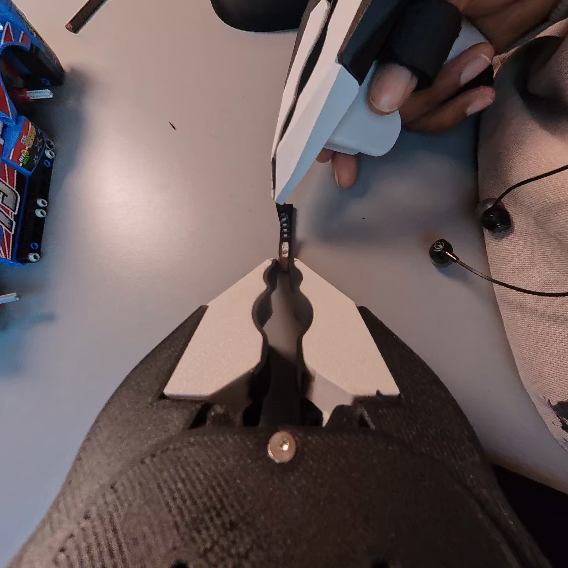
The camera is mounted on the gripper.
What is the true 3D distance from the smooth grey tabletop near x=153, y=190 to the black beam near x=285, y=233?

10.4 centimeters

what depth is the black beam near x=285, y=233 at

15.1 centimeters

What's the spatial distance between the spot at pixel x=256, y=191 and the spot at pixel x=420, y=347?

14.7 centimeters

